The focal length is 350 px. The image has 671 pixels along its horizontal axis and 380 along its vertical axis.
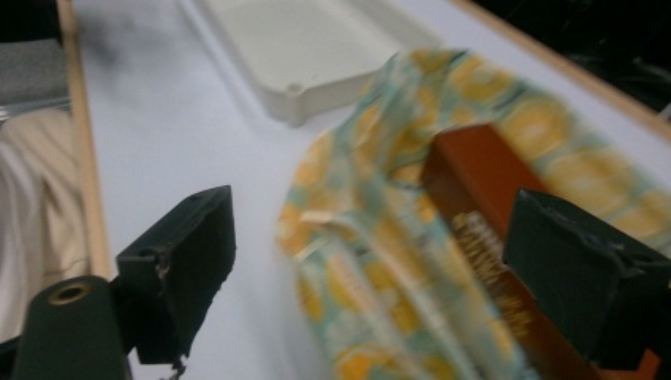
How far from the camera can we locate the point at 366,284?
0.208 meters

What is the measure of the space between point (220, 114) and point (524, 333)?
0.292 metres

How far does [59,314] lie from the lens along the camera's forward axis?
0.055 metres

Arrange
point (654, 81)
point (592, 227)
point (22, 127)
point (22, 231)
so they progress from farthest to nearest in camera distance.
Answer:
point (654, 81), point (22, 127), point (22, 231), point (592, 227)

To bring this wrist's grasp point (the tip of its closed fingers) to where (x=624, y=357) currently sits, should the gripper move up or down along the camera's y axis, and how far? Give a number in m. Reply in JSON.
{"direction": "down", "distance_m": 0.025}

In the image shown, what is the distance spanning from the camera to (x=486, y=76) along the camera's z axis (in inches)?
10.76

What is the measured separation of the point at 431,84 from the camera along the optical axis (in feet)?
0.958

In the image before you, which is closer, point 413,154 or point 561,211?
point 561,211

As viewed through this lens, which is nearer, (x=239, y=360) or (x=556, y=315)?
(x=556, y=315)

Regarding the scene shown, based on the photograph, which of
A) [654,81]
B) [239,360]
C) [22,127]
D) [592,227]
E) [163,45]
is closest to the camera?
[592,227]

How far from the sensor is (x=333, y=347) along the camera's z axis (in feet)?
0.633

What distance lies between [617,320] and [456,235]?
7.14 inches

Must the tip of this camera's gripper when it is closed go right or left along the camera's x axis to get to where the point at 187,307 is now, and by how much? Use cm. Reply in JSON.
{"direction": "left", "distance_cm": 3.9}

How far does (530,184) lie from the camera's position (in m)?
0.216

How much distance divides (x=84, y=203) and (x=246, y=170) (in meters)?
0.117

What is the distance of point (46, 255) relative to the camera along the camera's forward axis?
22.9 cm

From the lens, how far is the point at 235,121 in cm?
31.6

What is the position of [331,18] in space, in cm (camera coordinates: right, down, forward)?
(-0.4, -22.9, 45.7)

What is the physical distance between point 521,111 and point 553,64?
238 millimetres

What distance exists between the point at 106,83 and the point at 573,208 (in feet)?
1.303

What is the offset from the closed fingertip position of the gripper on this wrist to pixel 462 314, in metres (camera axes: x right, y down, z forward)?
(0.047, 0.048, 0.037)

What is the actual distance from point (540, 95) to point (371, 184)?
0.538ft

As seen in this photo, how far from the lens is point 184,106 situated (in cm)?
32.3

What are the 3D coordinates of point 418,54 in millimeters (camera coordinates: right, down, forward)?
(62, -100, 255)

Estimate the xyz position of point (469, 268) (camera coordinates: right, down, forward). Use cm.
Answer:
(9.2, 5.4, 23.5)

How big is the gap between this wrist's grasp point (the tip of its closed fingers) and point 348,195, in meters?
0.116

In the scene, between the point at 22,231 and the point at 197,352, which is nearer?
the point at 197,352
